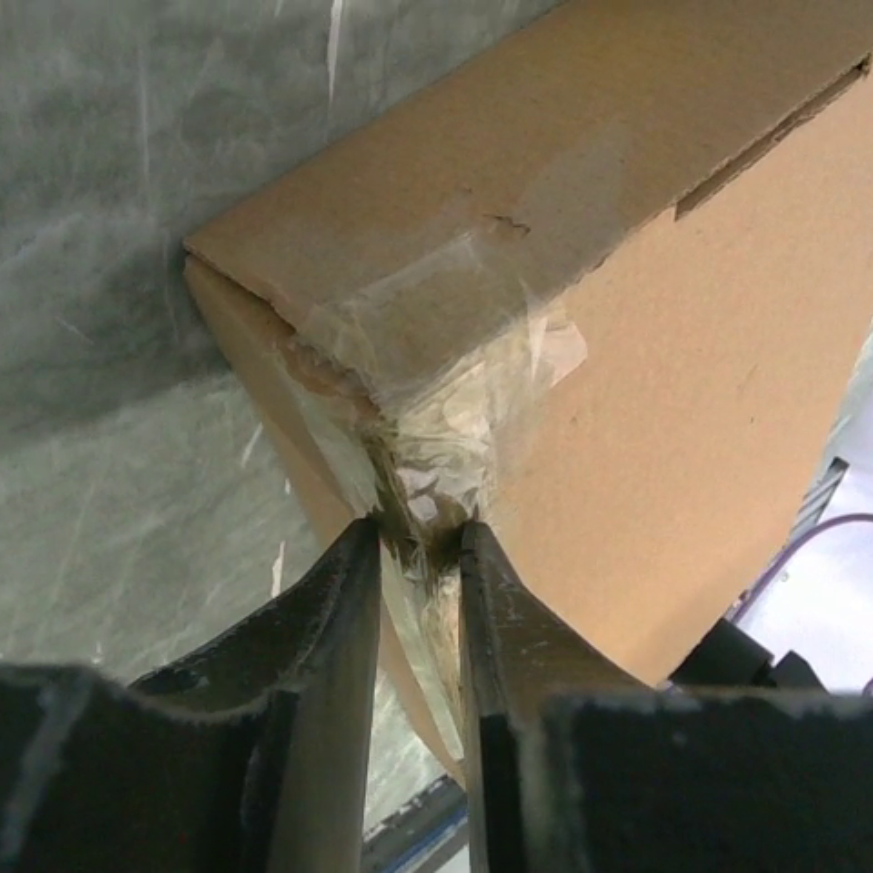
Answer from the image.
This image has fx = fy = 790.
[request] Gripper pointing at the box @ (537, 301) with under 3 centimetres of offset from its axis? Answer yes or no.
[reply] no
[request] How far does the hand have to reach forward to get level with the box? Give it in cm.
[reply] roughly 1.0 centimetres
